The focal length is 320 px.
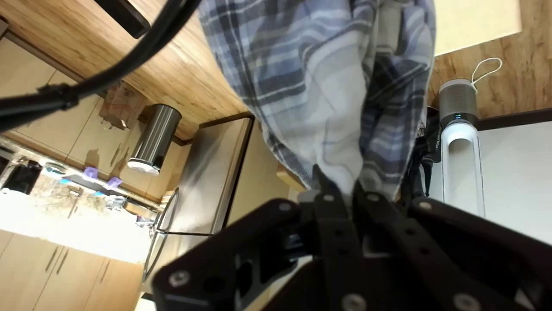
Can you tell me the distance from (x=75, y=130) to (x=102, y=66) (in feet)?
1.975

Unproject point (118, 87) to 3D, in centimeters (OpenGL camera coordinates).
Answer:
(-140.4, 60.8, -278.2)

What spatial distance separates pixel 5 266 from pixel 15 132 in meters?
1.054

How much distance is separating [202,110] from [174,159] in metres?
0.734

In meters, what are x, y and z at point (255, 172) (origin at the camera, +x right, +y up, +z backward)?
(-0.201, -0.142, -2.760)

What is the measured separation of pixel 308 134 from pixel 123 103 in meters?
2.986

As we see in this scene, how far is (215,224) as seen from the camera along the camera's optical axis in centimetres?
242.8

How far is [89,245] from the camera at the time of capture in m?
2.979

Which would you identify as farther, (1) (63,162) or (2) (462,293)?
(1) (63,162)

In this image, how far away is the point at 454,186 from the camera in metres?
2.169

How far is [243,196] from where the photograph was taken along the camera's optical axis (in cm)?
260.6

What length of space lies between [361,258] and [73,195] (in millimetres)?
3483

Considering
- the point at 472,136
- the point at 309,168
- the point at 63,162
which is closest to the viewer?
the point at 309,168

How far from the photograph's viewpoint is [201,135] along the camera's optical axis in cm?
322.4

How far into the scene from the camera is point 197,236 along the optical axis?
2.479 meters

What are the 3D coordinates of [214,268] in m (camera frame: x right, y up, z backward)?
(-0.018, -0.032, -0.090)

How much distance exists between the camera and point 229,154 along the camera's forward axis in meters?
2.791

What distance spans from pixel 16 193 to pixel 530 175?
3.875 m

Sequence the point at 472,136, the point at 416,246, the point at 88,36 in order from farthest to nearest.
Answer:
1. the point at 88,36
2. the point at 472,136
3. the point at 416,246

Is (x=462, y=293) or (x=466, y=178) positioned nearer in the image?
(x=462, y=293)

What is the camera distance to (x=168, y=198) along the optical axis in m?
3.030

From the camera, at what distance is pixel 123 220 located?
3240mm
